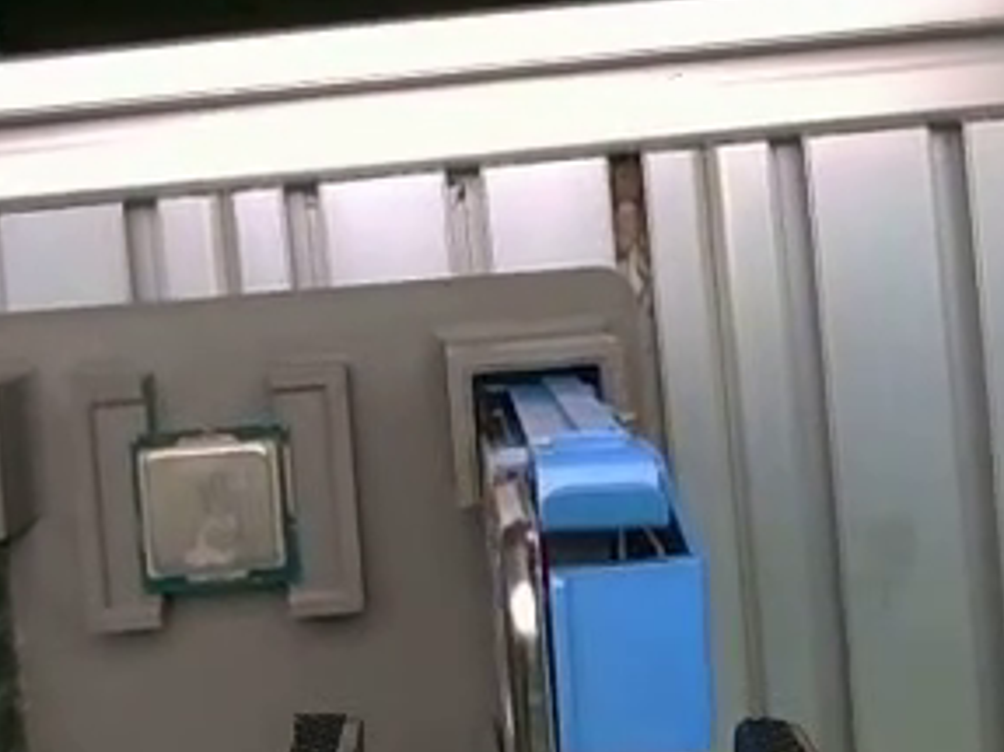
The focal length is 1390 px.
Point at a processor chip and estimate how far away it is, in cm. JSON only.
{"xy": [215, 487], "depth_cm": 32.0}
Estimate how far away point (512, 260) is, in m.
0.34
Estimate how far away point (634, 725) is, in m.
0.18
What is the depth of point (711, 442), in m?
0.34
